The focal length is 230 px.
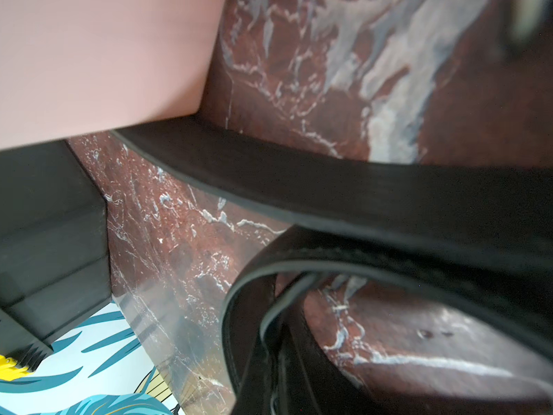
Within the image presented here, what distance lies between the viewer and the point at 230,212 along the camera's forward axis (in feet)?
0.39

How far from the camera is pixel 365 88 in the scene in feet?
0.20

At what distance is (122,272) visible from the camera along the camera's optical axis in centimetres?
32.1

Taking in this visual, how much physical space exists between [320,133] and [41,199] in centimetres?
26.2

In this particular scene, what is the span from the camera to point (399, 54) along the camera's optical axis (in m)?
0.06

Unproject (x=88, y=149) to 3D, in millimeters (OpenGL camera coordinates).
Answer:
(-177, 51, -215)

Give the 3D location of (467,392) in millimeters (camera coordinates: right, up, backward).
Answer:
(63, -57, -78)

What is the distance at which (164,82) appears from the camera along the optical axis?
0.08 metres

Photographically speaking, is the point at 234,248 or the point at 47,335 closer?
the point at 234,248

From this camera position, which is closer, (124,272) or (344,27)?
(344,27)

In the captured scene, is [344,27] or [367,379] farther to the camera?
[367,379]

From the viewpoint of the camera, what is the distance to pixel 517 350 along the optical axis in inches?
2.55

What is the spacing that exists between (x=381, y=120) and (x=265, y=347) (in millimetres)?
76

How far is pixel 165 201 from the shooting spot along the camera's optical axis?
159mm

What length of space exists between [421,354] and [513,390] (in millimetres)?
23

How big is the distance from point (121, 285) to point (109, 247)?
7.7 cm

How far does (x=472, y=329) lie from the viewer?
70 millimetres
